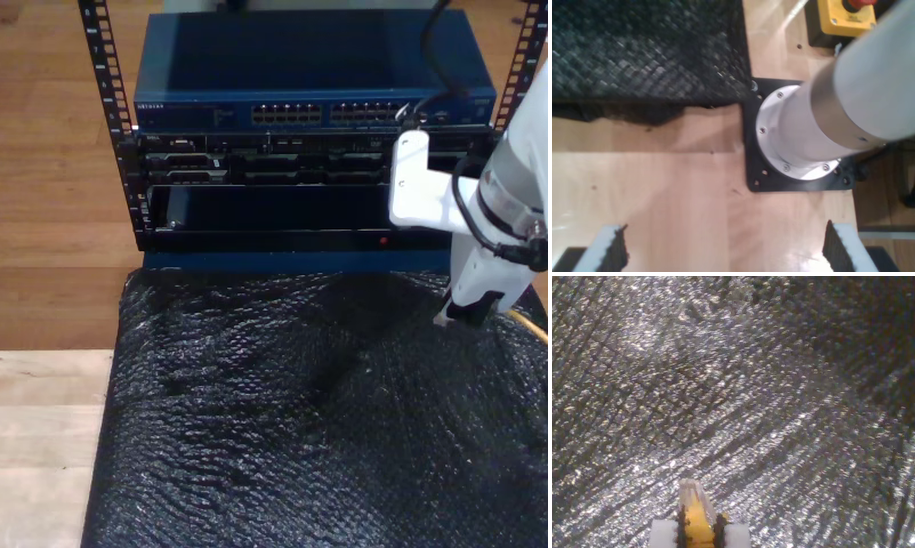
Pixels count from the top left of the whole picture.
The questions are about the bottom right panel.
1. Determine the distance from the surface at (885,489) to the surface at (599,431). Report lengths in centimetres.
Around 19.1 centimetres
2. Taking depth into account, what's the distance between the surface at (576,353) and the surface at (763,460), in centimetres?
Around 13.1 centimetres
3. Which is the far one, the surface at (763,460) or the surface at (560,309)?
The surface at (763,460)
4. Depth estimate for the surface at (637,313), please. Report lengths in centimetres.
Around 29.1 centimetres
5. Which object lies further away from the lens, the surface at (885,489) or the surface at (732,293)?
The surface at (885,489)
